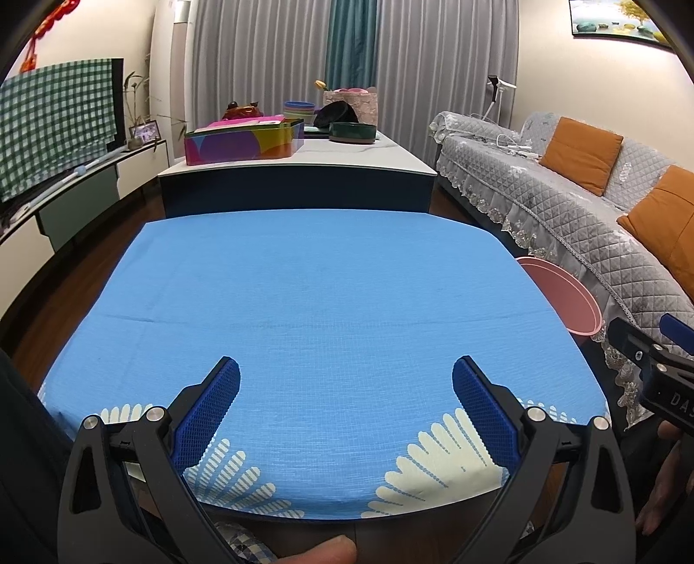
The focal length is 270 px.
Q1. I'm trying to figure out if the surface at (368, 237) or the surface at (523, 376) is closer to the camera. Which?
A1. surface at (523, 376)

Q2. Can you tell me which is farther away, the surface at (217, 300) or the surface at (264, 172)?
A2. surface at (264, 172)

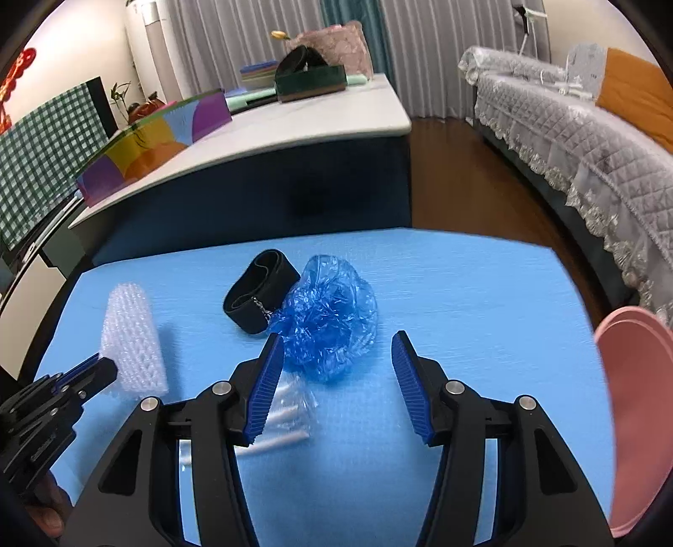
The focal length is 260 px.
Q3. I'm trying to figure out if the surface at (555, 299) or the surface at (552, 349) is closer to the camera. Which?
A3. surface at (552, 349)

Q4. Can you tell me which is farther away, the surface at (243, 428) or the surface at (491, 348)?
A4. surface at (491, 348)

